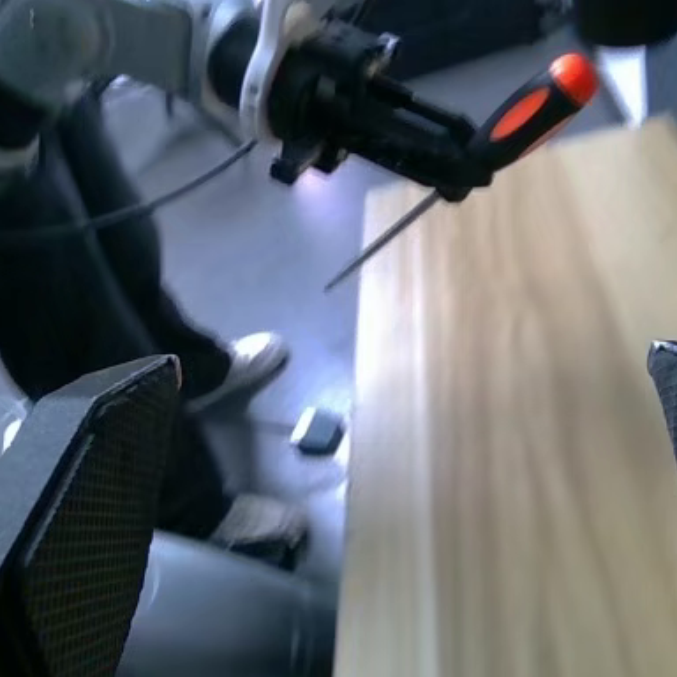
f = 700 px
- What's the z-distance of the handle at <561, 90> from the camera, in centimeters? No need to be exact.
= 28
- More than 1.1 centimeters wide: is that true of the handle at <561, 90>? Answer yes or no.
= yes
